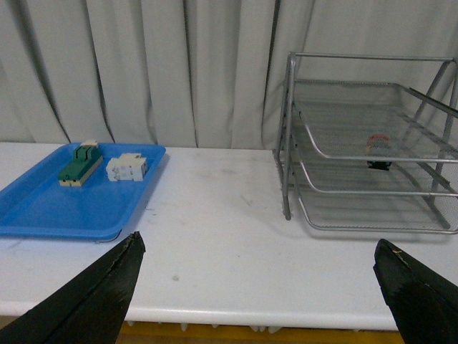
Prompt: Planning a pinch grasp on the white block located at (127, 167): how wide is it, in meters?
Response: 0.084

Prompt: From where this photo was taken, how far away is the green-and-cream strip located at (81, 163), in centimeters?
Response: 62.8

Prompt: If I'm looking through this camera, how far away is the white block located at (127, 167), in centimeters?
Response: 60.3

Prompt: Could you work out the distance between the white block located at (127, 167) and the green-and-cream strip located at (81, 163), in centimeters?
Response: 11.4

